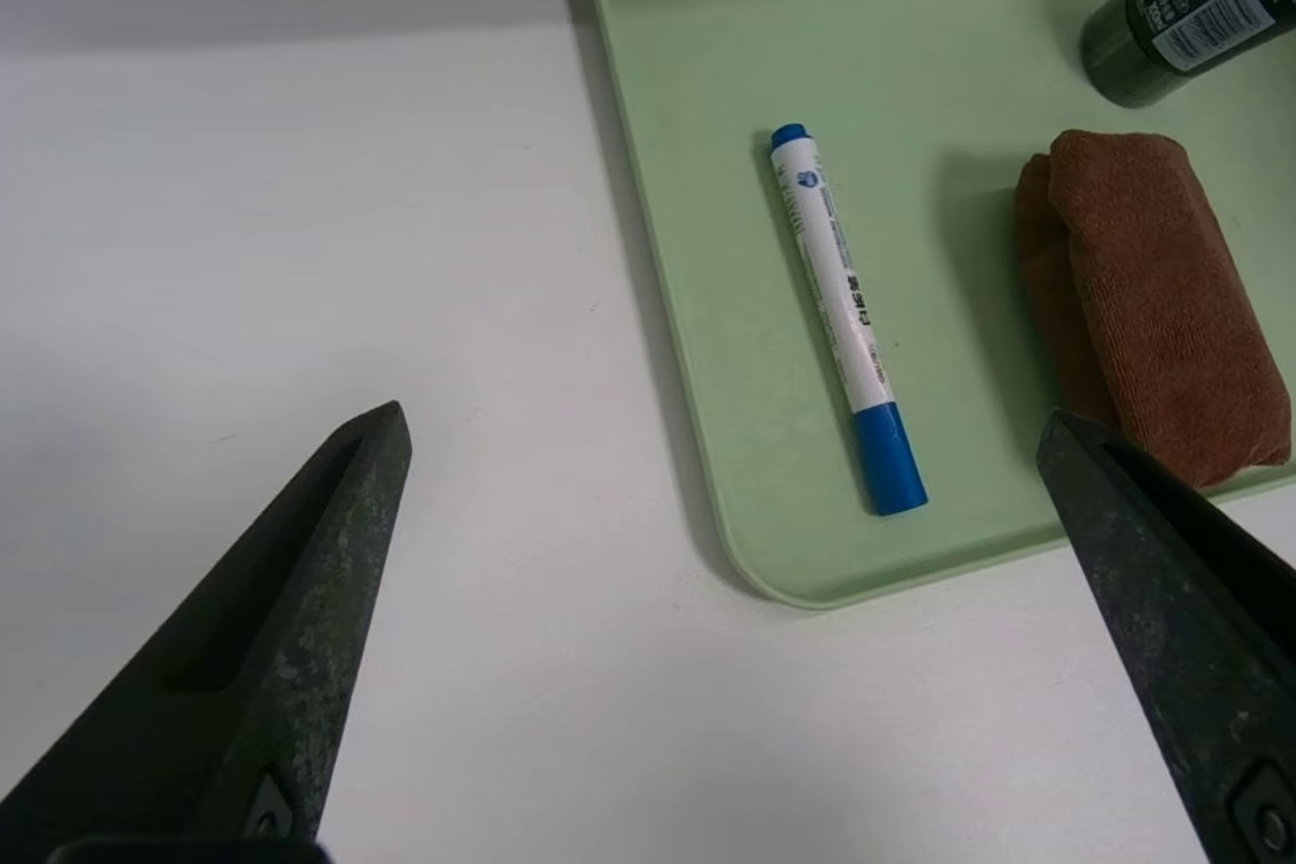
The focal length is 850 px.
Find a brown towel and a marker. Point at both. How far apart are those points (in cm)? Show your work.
Brown towel: at (1158, 351), depth: about 28.3 cm
Marker: at (888, 459), depth: about 29.4 cm
Gap in the image plane: about 9.5 cm
Depth gap = 29.4 - 28.3 = 1.1 cm
Total distance = sqrt(gap in the image plane^2 + depth gap^2) = sqrt(9.5^2 + 1.1^2) = 9.6 cm
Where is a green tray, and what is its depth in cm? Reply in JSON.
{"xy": [923, 70], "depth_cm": 34.1}
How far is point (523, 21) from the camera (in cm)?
30.3
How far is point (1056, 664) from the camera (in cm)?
31.5
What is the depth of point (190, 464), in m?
0.25
